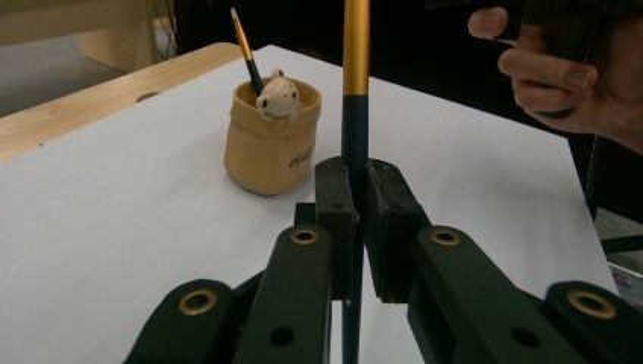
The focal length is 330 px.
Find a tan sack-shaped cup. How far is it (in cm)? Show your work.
Position in the image: (269, 146)
Edge pixels: (229, 130), (315, 142)
Apparent size = sqrt((315 - 229)^2 + (142 - 130)^2) = 87 px
Physical size: about 7.2 cm
Depth = focal length * physical size / apparent size = 330 * 7.2 / 87 = 27.3 cm
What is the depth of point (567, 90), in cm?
23.3
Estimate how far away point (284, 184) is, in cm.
28.1
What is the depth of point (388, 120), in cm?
43.1
